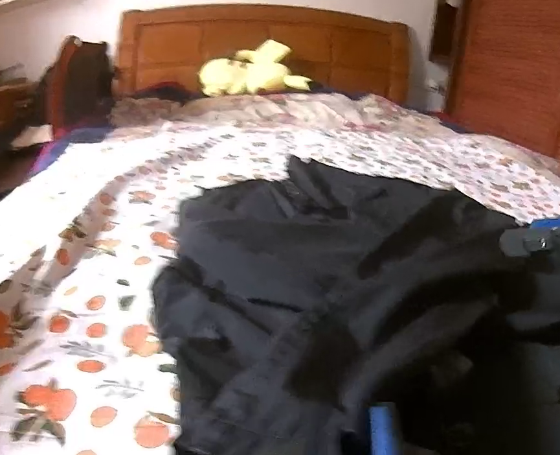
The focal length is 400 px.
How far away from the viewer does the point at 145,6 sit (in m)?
1.735

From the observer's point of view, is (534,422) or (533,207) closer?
(534,422)

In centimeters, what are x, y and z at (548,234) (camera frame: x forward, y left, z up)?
(21.3, -16.8, 0.3)

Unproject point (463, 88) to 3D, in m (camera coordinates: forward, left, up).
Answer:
(1.666, -0.815, 0.696)

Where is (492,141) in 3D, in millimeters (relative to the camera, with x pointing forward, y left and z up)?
(1045, -605, 282)

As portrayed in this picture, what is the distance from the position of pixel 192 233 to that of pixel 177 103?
1383 mm

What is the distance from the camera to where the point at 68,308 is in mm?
315

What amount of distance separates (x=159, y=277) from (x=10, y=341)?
0.484ft

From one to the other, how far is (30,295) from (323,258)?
0.284 meters

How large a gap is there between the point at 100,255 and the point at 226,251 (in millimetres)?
161

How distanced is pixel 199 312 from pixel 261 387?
0.126 m

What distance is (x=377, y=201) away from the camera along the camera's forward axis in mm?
545

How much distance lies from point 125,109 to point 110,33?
65.7 centimetres

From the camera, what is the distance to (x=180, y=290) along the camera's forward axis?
32.0 centimetres

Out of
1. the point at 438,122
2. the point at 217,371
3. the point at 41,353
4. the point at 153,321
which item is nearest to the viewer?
the point at 217,371

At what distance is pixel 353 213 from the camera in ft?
1.646

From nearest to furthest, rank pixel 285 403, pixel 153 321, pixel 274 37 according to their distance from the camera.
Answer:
pixel 285 403 → pixel 153 321 → pixel 274 37

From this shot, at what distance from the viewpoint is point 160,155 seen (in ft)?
2.472

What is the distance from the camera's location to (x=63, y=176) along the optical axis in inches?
30.82

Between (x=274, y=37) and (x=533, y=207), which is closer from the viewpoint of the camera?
(x=533, y=207)

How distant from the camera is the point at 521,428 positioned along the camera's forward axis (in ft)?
0.568

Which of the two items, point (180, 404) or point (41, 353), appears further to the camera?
point (41, 353)

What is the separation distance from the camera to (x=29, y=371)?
0.230 meters
